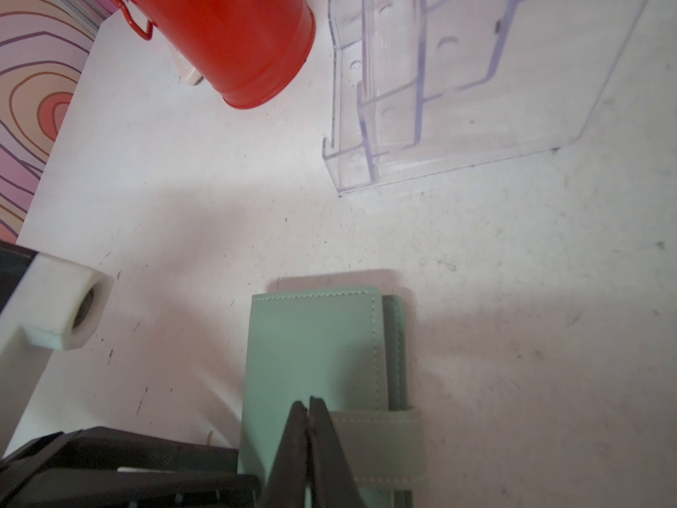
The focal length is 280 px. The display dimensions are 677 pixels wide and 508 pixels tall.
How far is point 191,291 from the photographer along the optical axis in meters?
0.19

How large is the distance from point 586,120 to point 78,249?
40.7 centimetres

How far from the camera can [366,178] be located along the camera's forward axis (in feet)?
0.51

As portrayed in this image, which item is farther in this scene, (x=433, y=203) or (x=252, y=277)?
(x=252, y=277)

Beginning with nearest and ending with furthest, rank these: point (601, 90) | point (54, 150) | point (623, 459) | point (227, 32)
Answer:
1. point (623, 459)
2. point (601, 90)
3. point (227, 32)
4. point (54, 150)

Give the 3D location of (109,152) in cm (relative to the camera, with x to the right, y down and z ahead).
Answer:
(-26.9, -11.2, 30.3)

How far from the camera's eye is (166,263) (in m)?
0.20

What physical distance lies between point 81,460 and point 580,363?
0.20m

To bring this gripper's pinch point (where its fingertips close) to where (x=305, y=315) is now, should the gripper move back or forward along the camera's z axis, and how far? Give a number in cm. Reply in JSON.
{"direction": "forward", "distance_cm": 3.4}

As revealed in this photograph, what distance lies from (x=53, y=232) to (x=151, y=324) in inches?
10.20

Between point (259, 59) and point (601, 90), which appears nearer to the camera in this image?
point (601, 90)

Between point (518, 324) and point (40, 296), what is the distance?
0.583 feet

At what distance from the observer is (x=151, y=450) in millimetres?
119

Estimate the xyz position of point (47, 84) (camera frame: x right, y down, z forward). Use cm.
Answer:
(-49.1, -26.9, 42.0)

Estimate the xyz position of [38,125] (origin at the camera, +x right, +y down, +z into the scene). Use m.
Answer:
(-0.498, -0.201, 0.412)

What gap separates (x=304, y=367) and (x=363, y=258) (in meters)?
0.06

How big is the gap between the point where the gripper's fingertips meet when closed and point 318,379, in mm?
25

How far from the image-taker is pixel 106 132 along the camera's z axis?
0.32m

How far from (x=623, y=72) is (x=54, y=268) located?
0.757 ft

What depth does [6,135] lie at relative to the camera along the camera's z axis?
0.38 metres

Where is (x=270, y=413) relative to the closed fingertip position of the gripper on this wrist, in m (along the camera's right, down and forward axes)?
(-0.018, 0.016, 0.029)

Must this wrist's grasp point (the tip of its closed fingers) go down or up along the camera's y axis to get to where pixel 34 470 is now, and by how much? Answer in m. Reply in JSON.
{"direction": "down", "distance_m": 0.021}

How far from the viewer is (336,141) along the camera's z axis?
171 mm

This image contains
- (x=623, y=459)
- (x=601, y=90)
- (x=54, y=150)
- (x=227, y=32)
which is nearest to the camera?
(x=623, y=459)

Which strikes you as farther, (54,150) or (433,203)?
(54,150)

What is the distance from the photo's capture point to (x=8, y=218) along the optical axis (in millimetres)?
383

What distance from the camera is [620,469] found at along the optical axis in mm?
95
